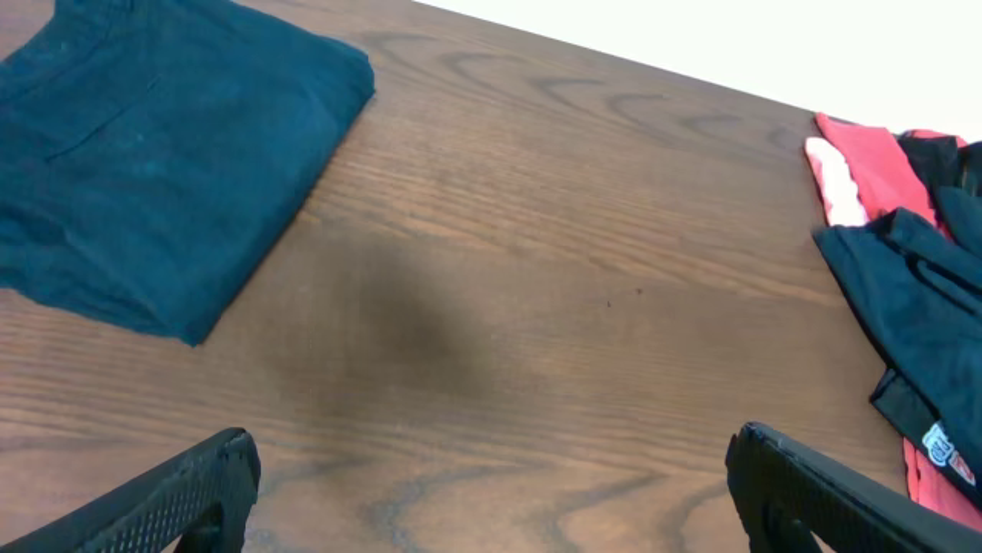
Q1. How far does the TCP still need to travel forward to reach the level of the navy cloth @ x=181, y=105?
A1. about 33.8 cm

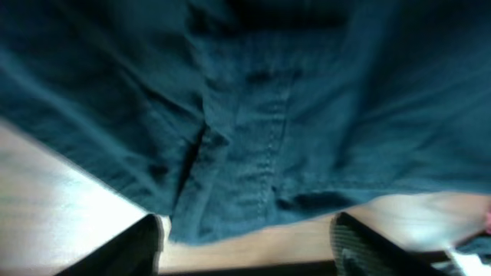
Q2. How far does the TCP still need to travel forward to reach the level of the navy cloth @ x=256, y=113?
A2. about 2.5 cm

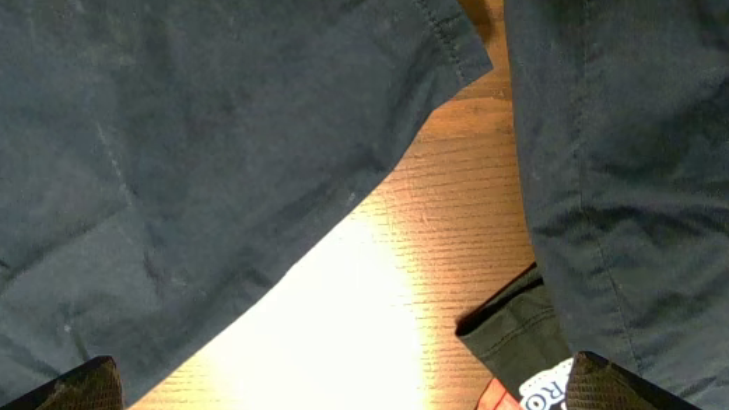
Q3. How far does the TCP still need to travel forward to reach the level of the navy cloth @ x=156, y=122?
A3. about 13.3 cm

